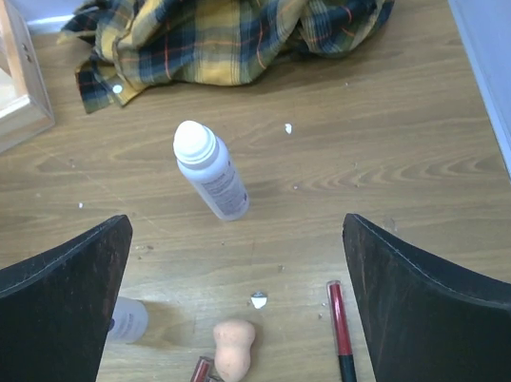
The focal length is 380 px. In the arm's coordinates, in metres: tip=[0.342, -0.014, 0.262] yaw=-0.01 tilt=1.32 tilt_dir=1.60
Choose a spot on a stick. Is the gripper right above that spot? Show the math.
Stick: at (341, 334)
Spot straight below the gripper: (282, 300)
Error right in the image ≈ 0.053 m
Error up in the image ≈ -0.033 m
Image right, in the arm's axes = (cos(yaw), sin(yaw)) = (cos(-0.01), sin(-0.01)) = (1.000, -0.010)
Image up, in the arm's axes = (-sin(yaw), cos(yaw)) = (0.010, 1.000)
Move = error right × image right + error up × image up = 0.053 × (1.000, -0.010) + (-0.033) × (0.010, 1.000) = (0.053, -0.034) m
New position = tip + move = (0.342, -0.014) + (0.053, -0.034) = (0.395, -0.048) m
Length of the move = √(0.053² + (-0.034)²) = 0.063 m
Lined up (within 0.02 m)? 0.063 ≥ 0.02, so no
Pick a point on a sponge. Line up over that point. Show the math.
Sponge: at (234, 349)
Spot straight below the gripper: (282, 300)
Error right in the image ≈ -0.043 m
Error up in the image ≈ -0.043 m
Image right, in the arm's axes = (cos(yaw), sin(yaw)) = (cos(-0.01), sin(-0.01)) = (1.000, -0.010)
Image up, in the arm's axes = (-sin(yaw), cos(yaw)) = (0.010, 1.000)
Move = error right × image right + error up × image up = -0.043 × (1.000, -0.010) + (-0.043) × (0.010, 1.000) = (-0.043, -0.043) m
New position = tip + move = (0.342, -0.014) + (-0.043, -0.043) = (0.299, -0.057) m
Length of the move = √((-0.043)² + (-0.043)²) = 0.061 m
Lined up before the move (within 0.02 m)? 0.061 ≥ 0.02, so no
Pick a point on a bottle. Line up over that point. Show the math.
Bottle: at (212, 172)
Spot straight below the gripper: (282, 300)
Error right in the image ≈ -0.043 m
Error up in the image ≈ 0.086 m
Image right, in the arm's axes = (cos(yaw), sin(yaw)) = (cos(-0.01), sin(-0.01)) = (1.000, -0.010)
Image up, in the arm's axes = (-sin(yaw), cos(yaw)) = (0.010, 1.000)
Move = error right × image right + error up × image up = -0.043 × (1.000, -0.010) + 0.086 × (0.010, 1.000) = (-0.042, 0.086) m
New position = tip + move = (0.342, -0.014) + (-0.042, 0.086) = (0.300, 0.072) m
Length of the move = √((-0.042)² + 0.086²) = 0.096 m
Lined up before the move (within 0.02 m)? 0.096 ≥ 0.02, so no
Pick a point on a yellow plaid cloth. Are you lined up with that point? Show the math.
Yellow plaid cloth: at (239, 3)
Spot straight below the gripper: (282, 300)
Error right in the image ≈ -0.030 m
Error up in the image ≈ 0.343 m
Image right, in the arm's axes = (cos(yaw), sin(yaw)) = (cos(-0.01), sin(-0.01)) = (1.000, -0.010)
Image up, in the arm's axes = (-sin(yaw), cos(yaw)) = (0.010, 1.000)
Move = error right × image right + error up × image up = -0.030 × (1.000, -0.010) + 0.343 × (0.010, 1.000) = (-0.027, 0.343) m
New position = tip + move = (0.342, -0.014) + (-0.027, 0.343) = (0.315, 0.329) m
Length of the move = √((-0.027)² + 0.343²) = 0.344 m
Lined up (within 0.02 m)? 0.344 ≥ 0.02, so no
